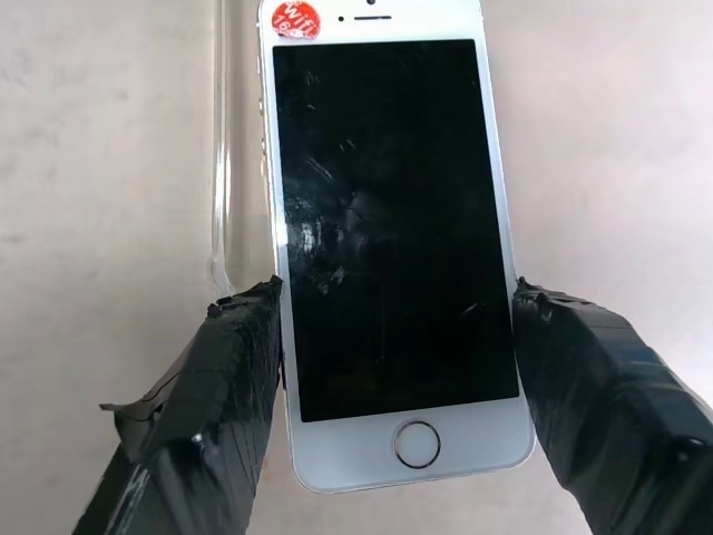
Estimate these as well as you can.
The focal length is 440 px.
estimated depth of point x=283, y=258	10 centimetres
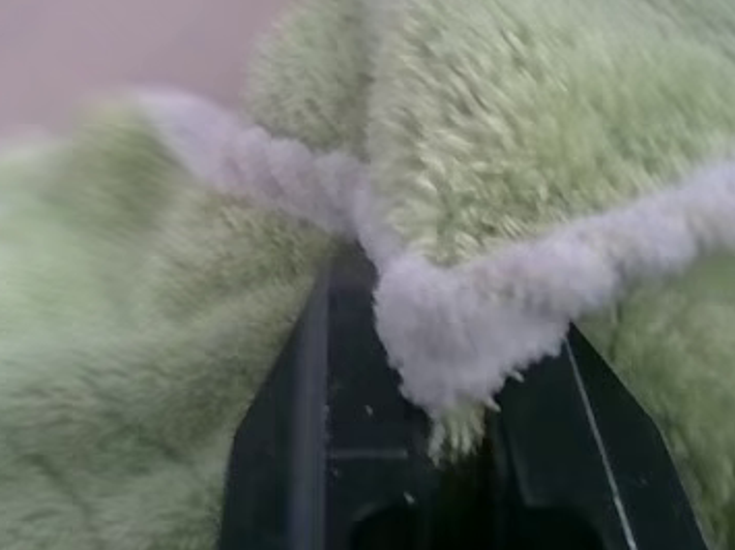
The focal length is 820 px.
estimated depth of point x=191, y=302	11 centimetres
